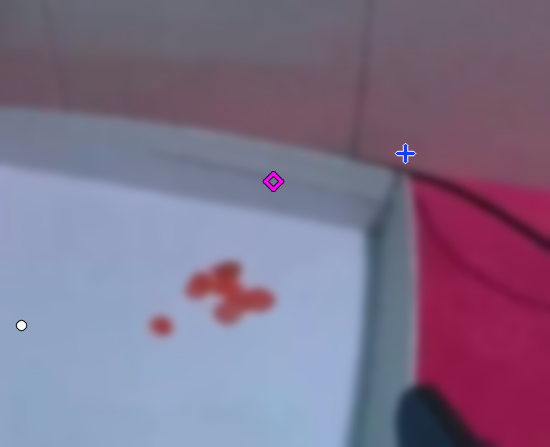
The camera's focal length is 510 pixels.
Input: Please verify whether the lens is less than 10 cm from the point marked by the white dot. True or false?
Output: false
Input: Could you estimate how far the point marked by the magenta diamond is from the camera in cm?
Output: 27.1
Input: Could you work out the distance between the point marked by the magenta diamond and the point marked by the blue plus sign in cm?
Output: 10.4
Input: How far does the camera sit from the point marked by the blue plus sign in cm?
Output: 32.4
